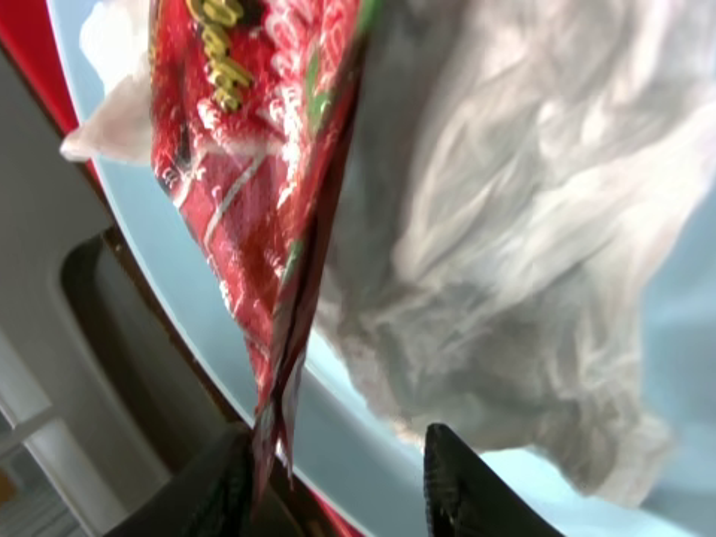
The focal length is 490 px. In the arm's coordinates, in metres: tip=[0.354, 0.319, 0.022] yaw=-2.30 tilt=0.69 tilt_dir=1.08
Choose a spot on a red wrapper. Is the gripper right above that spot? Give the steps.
Red wrapper: pixel (254, 60)
Spot straight below the gripper: (375, 403)
Offset right in the picture: about -0.017 m
Offset up in the picture: about 0.069 m
Picture right, in the arm's axes = (cos(yaw), sin(yaw)) = (cos(-2.30), sin(-2.30)) = (-0.666, -0.746)
Picture up, in the arm's axes = (-sin(yaw), cos(yaw)) = (0.746, -0.666)
Move = offset right * picture right + offset up * picture up = -0.017 * (-0.666, -0.746) + 0.069 * (0.746, -0.666) = (0.063, -0.033) m
New position = tip + move = (0.354, 0.319) + (0.063, -0.033) = (0.417, 0.286) m
Distance to move = sqrt(0.063^2 + (-0.033)^2) = 0.071 m
Lined up (within 0.02 m)? 0.071 >= 0.02, so no
